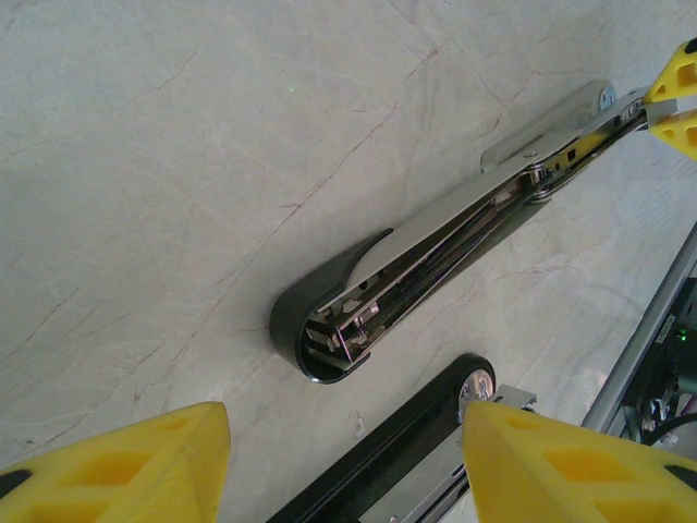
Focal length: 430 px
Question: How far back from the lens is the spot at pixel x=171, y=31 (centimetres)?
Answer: 11.6 centimetres.

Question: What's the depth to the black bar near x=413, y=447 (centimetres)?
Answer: 17.9 centimetres.

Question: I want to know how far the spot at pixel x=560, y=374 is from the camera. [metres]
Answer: 0.285 metres.

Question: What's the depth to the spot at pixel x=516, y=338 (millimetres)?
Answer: 245 millimetres.

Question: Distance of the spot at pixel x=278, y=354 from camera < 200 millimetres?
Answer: Yes.

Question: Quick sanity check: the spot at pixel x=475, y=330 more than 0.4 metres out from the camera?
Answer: No.

